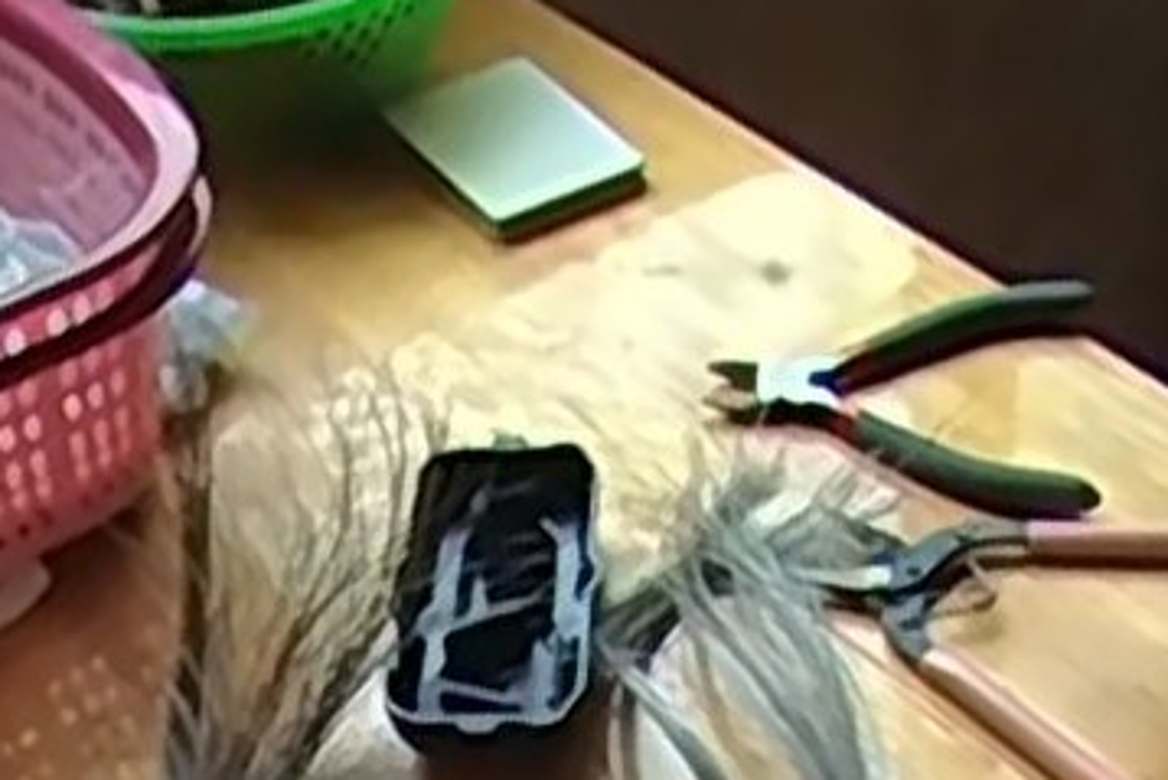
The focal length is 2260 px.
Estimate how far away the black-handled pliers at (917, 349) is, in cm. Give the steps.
Opposite edges: (709, 366), (1100, 503)
Actual size across the view ≈ 12.7 cm
Size in the image = √((1100 − 709)² + (503 − 366)²) = 414 px
Distance = focal length × actual size ÷ size in the image = 2260 × 12.7 ÷ 414 = 69.3 cm
